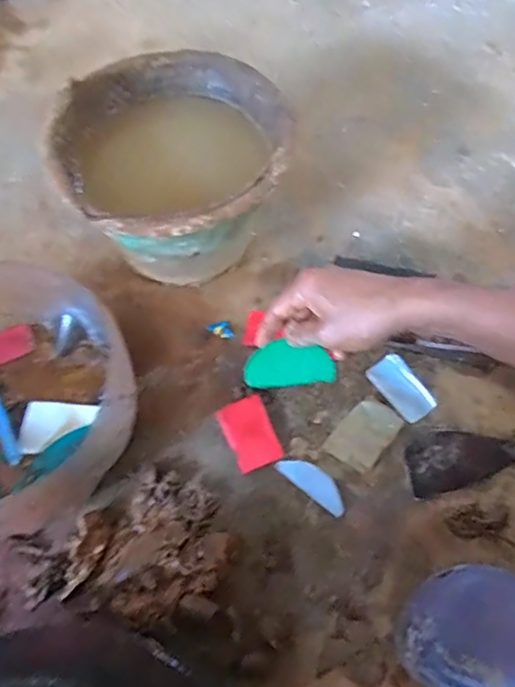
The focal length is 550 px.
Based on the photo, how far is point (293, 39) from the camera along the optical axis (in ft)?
3.061

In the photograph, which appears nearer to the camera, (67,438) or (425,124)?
(67,438)

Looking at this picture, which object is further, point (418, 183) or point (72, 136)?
point (418, 183)

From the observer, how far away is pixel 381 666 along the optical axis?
0.479 metres

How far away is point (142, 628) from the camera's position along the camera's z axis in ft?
1.545

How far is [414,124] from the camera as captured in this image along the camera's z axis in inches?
31.64

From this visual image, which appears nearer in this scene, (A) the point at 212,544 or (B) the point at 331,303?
(B) the point at 331,303

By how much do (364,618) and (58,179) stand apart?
19.71 inches

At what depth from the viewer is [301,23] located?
3.122 feet

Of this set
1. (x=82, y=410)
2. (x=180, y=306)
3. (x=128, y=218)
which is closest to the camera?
(x=128, y=218)

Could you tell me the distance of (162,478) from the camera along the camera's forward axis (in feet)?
1.788

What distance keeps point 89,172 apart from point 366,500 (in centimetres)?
45.0

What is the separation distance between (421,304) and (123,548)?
342 mm

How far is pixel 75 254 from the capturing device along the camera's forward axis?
0.684 metres

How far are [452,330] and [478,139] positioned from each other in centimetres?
49.8

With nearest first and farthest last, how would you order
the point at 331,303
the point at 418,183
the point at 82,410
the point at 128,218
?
the point at 331,303 → the point at 128,218 → the point at 82,410 → the point at 418,183

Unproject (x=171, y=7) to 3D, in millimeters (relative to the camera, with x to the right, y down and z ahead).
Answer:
(-148, -579, 952)

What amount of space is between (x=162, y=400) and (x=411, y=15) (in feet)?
2.649

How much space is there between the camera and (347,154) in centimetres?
78.6

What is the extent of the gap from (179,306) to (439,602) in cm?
40.5

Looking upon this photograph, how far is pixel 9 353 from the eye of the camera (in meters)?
0.592

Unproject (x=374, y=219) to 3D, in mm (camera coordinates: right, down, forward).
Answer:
(154, -163, 728)

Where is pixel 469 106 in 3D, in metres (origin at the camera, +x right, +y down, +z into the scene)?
(0.318, -0.354, 0.828)
